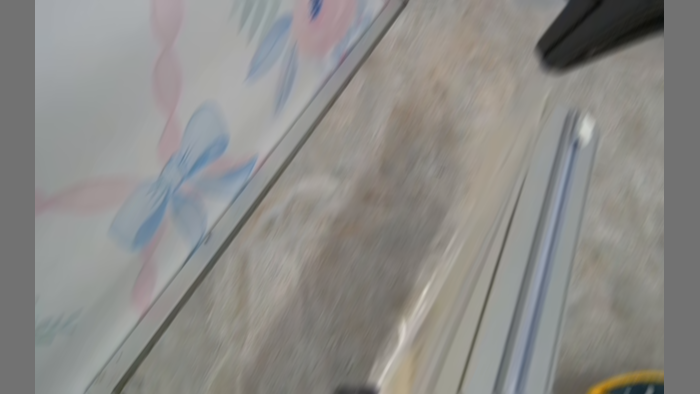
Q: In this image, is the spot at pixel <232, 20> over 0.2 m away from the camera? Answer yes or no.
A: Yes
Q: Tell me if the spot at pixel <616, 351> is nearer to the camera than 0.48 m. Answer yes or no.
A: Yes
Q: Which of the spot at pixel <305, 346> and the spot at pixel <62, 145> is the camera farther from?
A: Of the spot at pixel <305, 346> and the spot at pixel <62, 145>, the one sitting further away is the spot at pixel <305, 346>.
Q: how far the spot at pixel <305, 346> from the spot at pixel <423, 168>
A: Straight-line distance, the spot at pixel <305, 346> to the spot at pixel <423, 168>: 0.21 m.
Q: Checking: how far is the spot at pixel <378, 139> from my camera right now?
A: From where the picture was taken, the spot at pixel <378, 139> is about 0.50 m away.
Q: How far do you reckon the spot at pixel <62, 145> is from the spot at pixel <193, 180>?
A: The actual distance between the spot at pixel <62, 145> and the spot at pixel <193, 180> is close to 0.14 m.
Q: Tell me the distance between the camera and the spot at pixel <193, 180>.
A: In this image, the depth of the spot at pixel <193, 180> is roughly 0.43 m.
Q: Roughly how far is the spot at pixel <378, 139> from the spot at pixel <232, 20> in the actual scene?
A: distance from the spot at pixel <378, 139> to the spot at pixel <232, 20> is roughly 0.20 m
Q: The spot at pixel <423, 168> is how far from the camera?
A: Along the camera's viewing axis, the spot at pixel <423, 168> is 0.47 m out.
